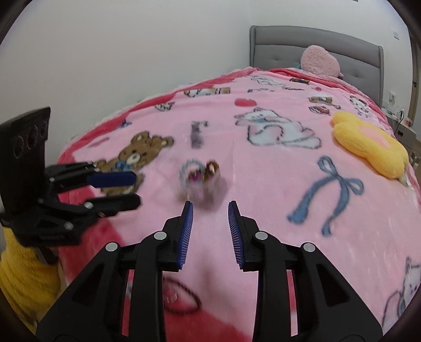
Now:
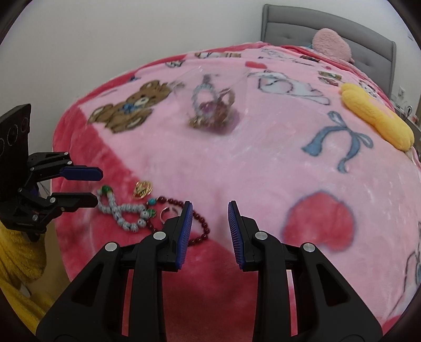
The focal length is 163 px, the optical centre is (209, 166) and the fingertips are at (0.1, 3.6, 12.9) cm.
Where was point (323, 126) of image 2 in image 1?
[312, 182]
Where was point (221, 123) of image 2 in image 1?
[209, 199]
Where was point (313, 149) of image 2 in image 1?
[299, 216]
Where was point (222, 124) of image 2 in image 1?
[211, 199]
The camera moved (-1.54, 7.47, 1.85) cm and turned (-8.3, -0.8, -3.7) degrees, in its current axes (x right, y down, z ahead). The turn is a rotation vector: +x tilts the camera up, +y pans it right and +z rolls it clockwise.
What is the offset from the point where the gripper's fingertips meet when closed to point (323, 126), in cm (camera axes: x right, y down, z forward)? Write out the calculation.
Same point in image 1: (312, 182)
Lens distortion: too large to triangulate
Depth ≈ 22.7 cm
Right of the camera ≈ 20.2 cm
Down from the camera ≈ -7.1 cm
From the fingertips = (right, down, depth) - fingertips = (20.2, -7.1, 22.7) - (0.1, 3.6, 12.9) = (20.1, -10.7, 9.8) cm
Between the fingers? no
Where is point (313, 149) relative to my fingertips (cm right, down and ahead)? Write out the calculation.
Same point in image 1: (299, 216)
Lens distortion: too large to triangulate
Depth ≈ 19.0 cm
Right of the camera ≈ 14.4 cm
Down from the camera ≈ -2.3 cm
From the fingertips = (right, down, depth) - fingertips = (14.4, -2.3, 19.0) - (0.1, 3.6, 12.9) = (14.3, -5.9, 6.1) cm
Between the fingers? no
